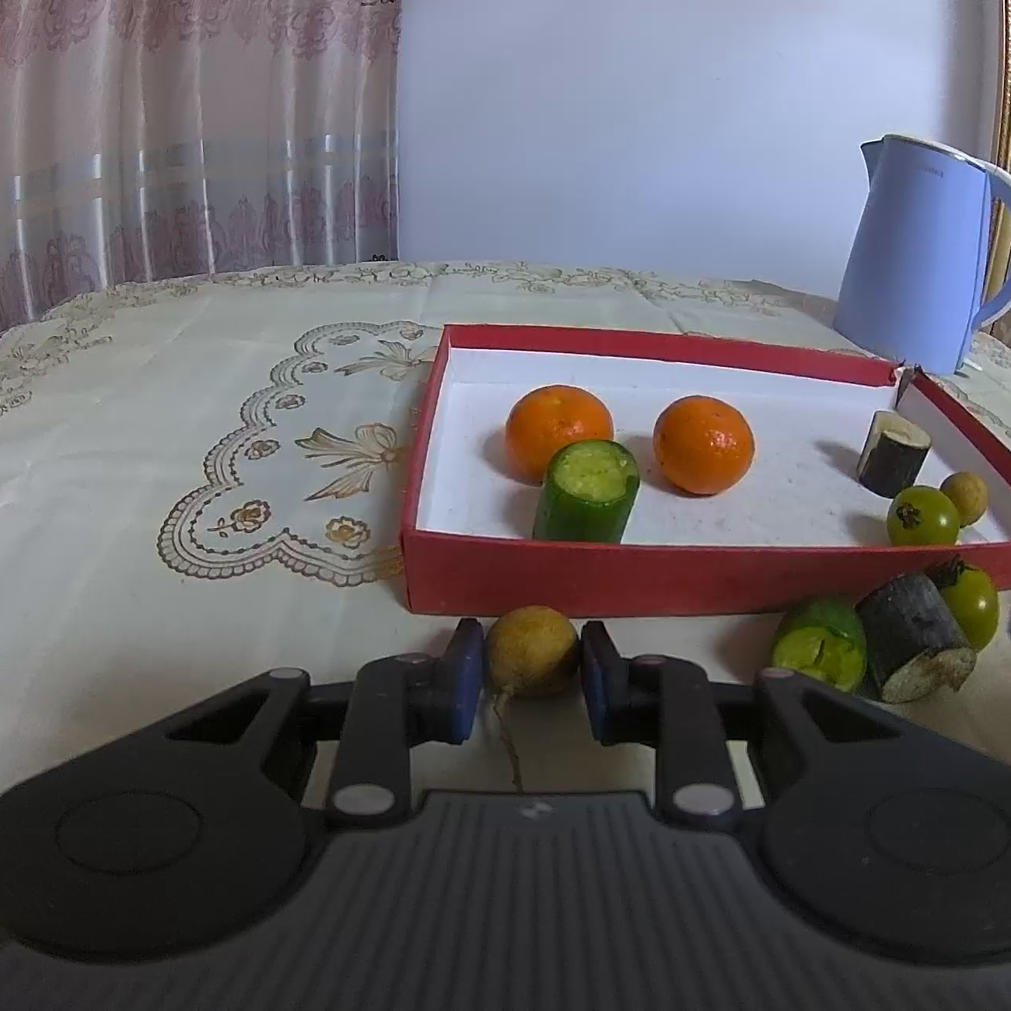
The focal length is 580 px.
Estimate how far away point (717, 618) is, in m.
0.19
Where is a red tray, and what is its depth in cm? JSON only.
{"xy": [730, 577], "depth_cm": 17.6}
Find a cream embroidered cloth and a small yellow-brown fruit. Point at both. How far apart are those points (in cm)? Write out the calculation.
Cream embroidered cloth: pixel (162, 467), depth: about 24.1 cm
Small yellow-brown fruit: pixel (532, 649), depth: about 14.4 cm
Difference across the image: about 18.8 cm
Depth difference = 24.1 - 14.4 = 9.7 cm
Total distance = sqrt(difference across the image^2 + depth difference^2) = sqrt(18.8^2 + 9.7^2) = 21.2 cm
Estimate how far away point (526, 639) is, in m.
0.15
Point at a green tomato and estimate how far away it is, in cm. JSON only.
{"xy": [922, 516], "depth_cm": 20.5}
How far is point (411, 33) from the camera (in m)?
0.97
